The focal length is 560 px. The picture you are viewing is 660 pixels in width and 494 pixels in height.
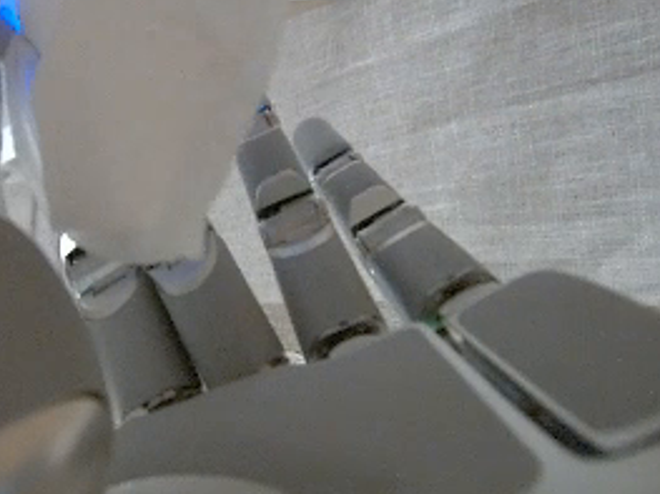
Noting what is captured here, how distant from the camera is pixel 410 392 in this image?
0.243 ft

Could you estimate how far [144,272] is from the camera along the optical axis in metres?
0.12

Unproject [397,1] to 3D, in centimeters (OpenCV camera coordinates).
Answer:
(4.6, -17.0, 44.1)

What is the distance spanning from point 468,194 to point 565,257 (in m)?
0.07

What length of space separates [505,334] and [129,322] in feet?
0.22

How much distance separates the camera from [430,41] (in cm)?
43.9

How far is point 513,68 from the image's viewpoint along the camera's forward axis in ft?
1.37

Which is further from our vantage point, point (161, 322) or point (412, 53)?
point (412, 53)

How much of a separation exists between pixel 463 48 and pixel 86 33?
36.0 cm

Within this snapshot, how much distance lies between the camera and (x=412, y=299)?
105 mm

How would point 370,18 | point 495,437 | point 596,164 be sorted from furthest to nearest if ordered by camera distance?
point 370,18, point 596,164, point 495,437

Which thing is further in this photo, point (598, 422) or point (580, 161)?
point (580, 161)

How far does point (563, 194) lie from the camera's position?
420mm

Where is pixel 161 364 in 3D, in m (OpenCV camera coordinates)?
(-0.033, 0.021, 0.105)

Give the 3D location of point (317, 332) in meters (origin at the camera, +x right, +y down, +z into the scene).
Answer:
(-0.003, 0.014, 0.102)

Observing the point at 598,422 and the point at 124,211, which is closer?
the point at 598,422

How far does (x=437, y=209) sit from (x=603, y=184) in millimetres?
105

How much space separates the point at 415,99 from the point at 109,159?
14.63 inches

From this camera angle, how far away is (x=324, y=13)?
472mm

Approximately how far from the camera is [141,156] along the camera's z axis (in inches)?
4.30

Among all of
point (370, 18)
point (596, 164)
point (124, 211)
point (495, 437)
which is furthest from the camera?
point (370, 18)

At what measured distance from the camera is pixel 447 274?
0.364ft

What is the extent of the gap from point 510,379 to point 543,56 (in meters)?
0.37
